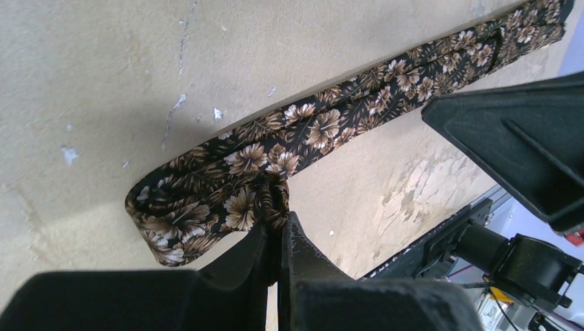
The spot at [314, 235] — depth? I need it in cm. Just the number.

26.4

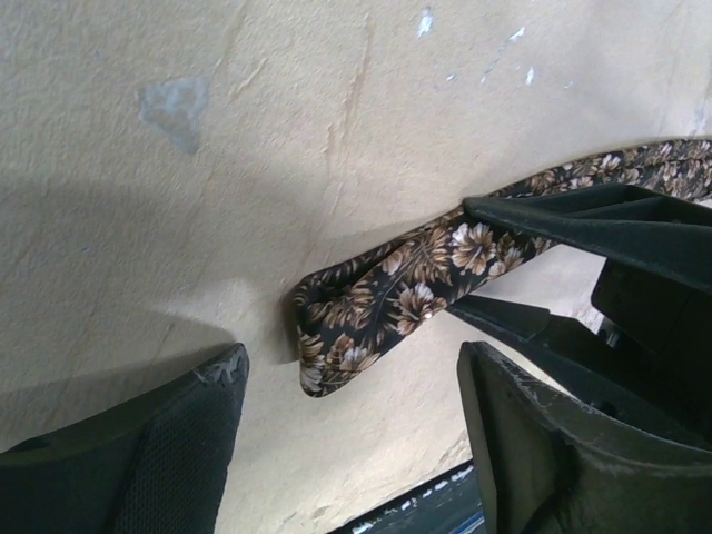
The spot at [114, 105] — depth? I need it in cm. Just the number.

10.5

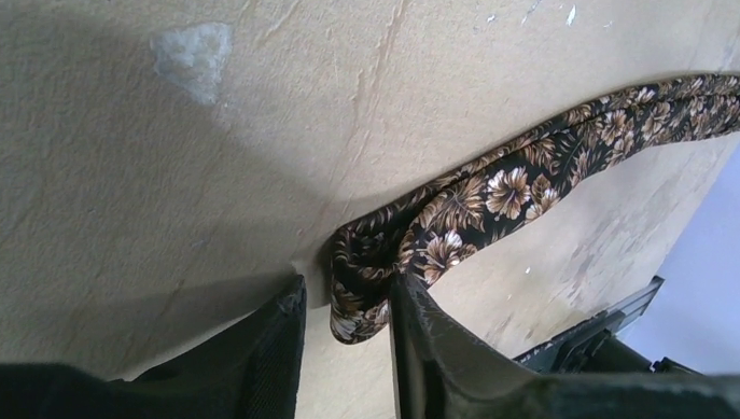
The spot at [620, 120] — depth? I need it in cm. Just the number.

24.6

